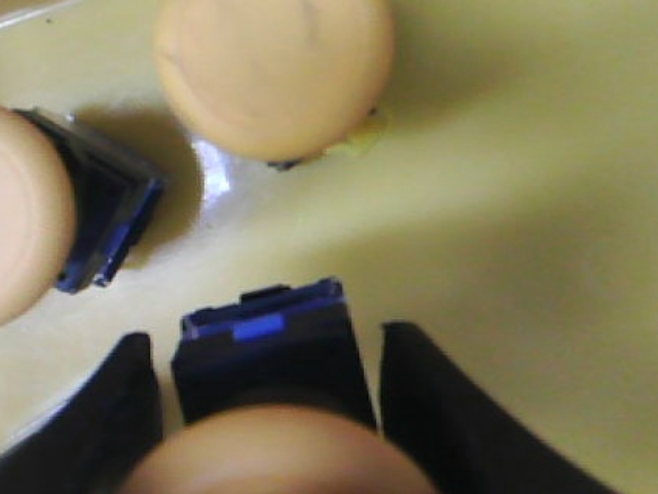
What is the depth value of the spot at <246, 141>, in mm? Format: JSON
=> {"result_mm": 120}
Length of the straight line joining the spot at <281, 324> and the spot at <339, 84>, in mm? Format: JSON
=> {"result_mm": 38}
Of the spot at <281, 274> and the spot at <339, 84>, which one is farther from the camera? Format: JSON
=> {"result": "spot at <281, 274>"}
